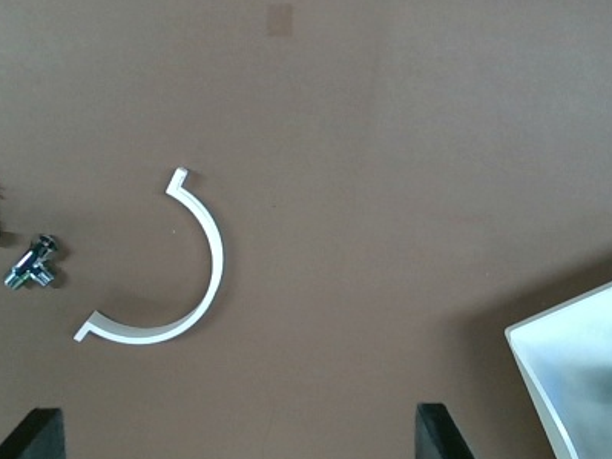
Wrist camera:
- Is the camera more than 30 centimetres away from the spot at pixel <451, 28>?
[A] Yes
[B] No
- A
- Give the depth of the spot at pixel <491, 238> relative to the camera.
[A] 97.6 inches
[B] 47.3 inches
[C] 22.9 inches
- C
